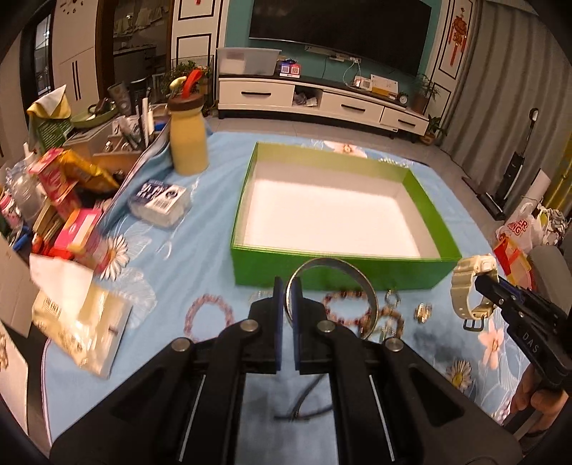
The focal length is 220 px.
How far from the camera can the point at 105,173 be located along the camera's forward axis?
283 millimetres

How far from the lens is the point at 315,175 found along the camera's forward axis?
1.186 feet

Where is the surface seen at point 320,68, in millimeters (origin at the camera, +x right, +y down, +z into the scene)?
(316, -1459, 1626)

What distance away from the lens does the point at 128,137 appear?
10.64 inches

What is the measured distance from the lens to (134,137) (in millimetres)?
304

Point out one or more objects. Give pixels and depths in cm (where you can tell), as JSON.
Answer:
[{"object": "silver bangle", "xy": [332, 293]}, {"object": "open green box", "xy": [398, 273], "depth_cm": 21.8}]

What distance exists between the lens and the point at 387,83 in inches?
66.05

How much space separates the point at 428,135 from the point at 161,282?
2.768m

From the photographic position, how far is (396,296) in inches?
9.70

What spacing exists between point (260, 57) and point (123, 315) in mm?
1770

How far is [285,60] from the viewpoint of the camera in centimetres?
141.6

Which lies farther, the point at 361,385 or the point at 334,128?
the point at 334,128

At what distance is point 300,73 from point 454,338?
2.133 m

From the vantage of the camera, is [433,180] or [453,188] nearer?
[433,180]

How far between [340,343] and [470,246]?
1.492 ft

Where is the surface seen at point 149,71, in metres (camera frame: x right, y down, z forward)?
(-2.169, -2.459, 2.312)

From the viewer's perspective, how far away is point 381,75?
1.643 meters

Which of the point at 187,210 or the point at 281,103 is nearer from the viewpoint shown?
the point at 187,210
